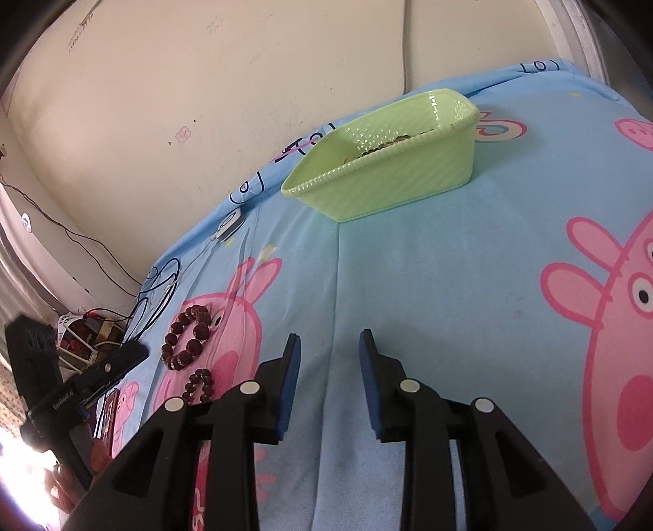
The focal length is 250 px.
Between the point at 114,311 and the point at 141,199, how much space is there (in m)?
0.409

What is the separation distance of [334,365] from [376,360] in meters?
0.040

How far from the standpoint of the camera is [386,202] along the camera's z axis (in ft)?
0.617

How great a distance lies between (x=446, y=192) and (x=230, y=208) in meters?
0.405

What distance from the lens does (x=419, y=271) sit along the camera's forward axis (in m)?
0.139

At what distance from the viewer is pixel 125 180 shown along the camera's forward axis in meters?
0.426

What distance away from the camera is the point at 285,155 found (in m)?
0.380

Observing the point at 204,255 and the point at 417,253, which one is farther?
the point at 204,255

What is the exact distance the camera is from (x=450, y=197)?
0.532ft

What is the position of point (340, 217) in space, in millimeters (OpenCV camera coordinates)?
(11, -54, 213)

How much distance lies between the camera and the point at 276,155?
0.413 m

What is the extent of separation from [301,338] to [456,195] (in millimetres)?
150

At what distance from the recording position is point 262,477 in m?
0.103

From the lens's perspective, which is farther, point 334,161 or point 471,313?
point 334,161

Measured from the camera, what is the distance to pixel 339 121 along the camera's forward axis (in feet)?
1.137

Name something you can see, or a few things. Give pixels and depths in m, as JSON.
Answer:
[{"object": "green basket", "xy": [388, 180], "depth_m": 0.166}]

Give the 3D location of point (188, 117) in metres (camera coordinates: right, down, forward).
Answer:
(-0.266, -0.306, 0.347)

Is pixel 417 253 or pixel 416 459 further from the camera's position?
pixel 417 253
